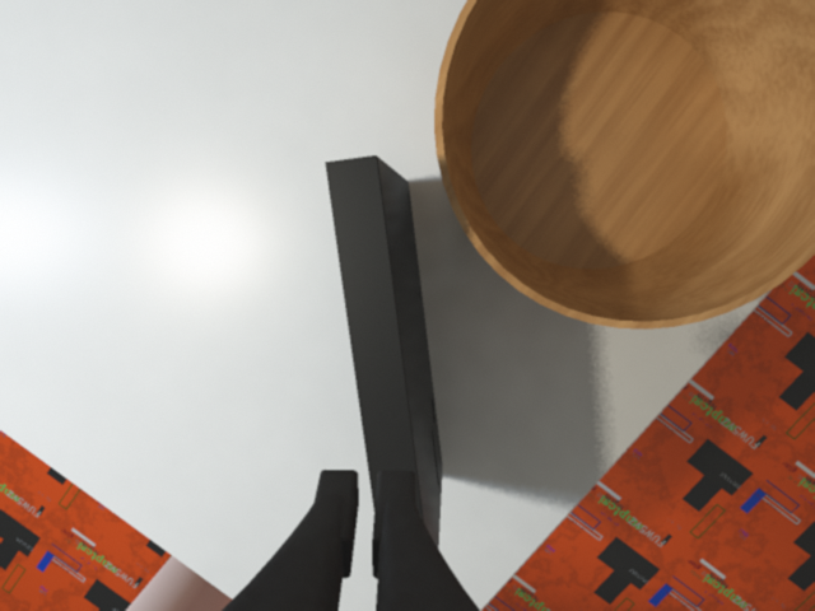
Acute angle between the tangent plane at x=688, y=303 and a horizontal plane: 85°
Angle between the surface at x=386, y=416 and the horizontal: 0°
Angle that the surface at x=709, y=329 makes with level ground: 0°
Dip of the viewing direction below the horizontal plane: 80°
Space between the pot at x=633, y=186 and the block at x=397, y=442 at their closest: 2.3 cm
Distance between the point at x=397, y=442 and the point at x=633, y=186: 23.8 cm
